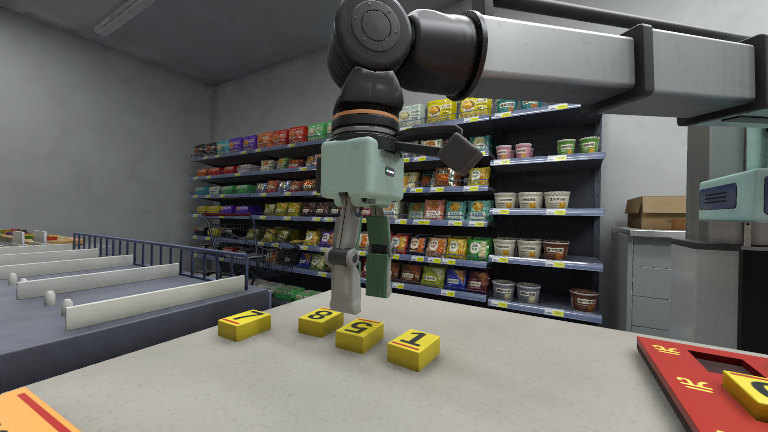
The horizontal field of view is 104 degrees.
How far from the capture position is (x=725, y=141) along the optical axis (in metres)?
0.690

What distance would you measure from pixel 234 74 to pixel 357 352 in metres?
4.550

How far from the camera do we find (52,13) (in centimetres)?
274.6

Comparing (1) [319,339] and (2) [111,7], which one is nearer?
(1) [319,339]

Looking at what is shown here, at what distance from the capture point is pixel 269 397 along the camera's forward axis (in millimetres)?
199

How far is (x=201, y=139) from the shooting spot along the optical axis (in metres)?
4.153

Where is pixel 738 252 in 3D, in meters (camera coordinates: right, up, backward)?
(0.790, -0.081, -0.670)

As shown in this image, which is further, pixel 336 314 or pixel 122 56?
pixel 122 56

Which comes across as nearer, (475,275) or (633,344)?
(633,344)

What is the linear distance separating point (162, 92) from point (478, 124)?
3.900 meters

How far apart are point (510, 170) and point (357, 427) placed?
7.331 feet

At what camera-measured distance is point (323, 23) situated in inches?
111.22

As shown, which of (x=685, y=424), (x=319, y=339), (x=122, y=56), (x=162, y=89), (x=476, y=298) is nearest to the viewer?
(x=685, y=424)

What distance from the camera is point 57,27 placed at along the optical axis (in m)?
2.954

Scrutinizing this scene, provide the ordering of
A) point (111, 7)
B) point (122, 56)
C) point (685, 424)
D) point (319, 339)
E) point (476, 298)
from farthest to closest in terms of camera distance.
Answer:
point (122, 56), point (111, 7), point (476, 298), point (319, 339), point (685, 424)

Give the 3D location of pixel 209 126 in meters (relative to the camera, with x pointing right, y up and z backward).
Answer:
(-2.462, 1.263, -4.244)

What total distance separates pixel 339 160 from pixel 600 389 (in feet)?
0.854

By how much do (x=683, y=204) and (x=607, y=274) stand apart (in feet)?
2.276

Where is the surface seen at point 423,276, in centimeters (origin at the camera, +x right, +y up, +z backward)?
(29.2, -44.8, -222.7)

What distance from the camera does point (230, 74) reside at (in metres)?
3.902

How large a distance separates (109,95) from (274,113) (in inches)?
67.77

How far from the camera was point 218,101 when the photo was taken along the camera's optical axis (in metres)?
4.242

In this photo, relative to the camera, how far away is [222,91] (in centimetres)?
419.5
